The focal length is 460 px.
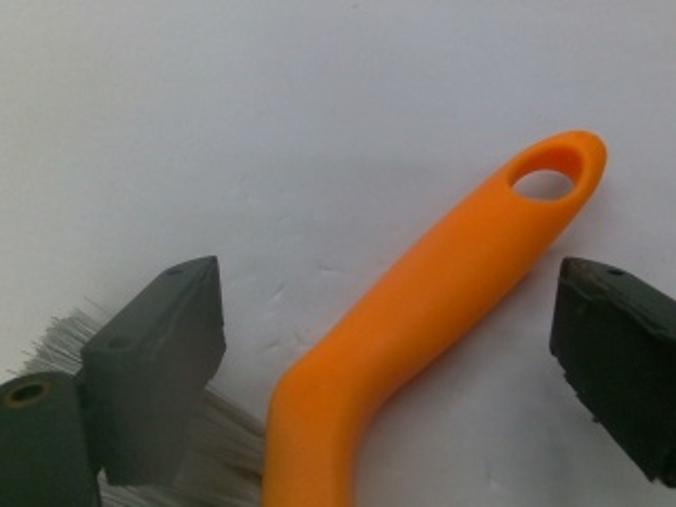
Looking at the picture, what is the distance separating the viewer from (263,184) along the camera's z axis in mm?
145

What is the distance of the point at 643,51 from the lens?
16.7cm

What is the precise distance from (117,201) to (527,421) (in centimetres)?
13.1

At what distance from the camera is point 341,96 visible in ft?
0.546

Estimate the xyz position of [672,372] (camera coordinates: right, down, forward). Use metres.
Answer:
(0.045, 0.016, 0.060)

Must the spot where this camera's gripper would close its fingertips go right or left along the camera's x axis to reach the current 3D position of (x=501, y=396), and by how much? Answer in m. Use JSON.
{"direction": "right", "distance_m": 0.026}

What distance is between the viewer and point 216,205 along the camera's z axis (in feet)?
0.463

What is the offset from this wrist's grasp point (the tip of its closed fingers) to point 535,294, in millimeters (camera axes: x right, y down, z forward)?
(40, 4, 5)

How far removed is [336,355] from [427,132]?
96 mm

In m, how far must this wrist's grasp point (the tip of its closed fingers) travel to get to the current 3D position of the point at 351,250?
0.019

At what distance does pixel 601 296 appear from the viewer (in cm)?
7.4

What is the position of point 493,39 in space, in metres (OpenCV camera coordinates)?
(0.061, -0.084, 0.178)

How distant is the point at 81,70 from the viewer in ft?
0.613

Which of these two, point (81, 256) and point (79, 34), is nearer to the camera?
point (81, 256)

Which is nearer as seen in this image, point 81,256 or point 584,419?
point 584,419

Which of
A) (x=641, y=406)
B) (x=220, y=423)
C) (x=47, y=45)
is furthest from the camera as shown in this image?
(x=47, y=45)

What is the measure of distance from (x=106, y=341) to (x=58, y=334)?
0.067 metres

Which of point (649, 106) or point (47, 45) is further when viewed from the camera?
point (47, 45)

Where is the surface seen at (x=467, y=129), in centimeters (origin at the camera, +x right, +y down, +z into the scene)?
(4.3, -4.1, 15.2)

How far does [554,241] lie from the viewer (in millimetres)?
126

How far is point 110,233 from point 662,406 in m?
0.138

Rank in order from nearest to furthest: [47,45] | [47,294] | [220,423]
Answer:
[220,423] → [47,294] → [47,45]

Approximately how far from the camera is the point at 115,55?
0.627 ft

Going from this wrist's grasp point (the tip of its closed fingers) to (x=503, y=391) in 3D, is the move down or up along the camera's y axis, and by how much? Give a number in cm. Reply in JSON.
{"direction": "down", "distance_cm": 2.5}

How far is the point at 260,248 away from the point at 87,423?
7.2 cm

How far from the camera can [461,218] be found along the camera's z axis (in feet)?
0.347
